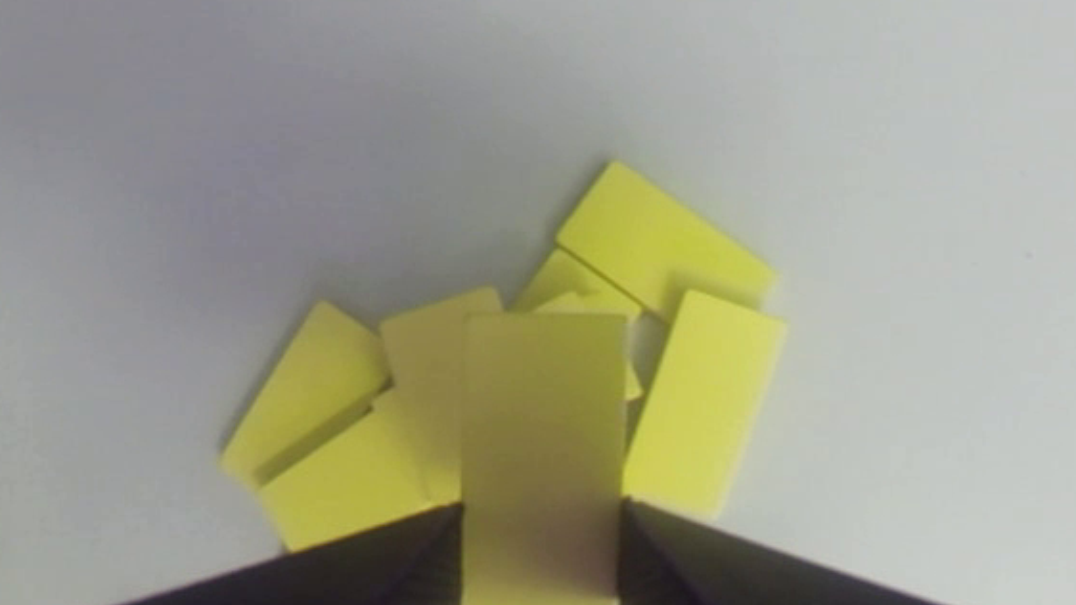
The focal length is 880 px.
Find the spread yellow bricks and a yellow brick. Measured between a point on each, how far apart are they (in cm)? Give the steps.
Spread yellow bricks: pixel (699, 397), depth: about 16.6 cm
Yellow brick: pixel (542, 456), depth: about 13.3 cm
Gap across the image: about 3.0 cm
Depth gap = 16.6 - 13.3 = 3.3 cm
Distance = sqrt(gap across the image^2 + depth gap^2) = sqrt(3.0^2 + 3.3^2) = 4.5 cm
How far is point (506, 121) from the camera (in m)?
0.186
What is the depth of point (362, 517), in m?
0.166
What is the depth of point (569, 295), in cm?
17.0
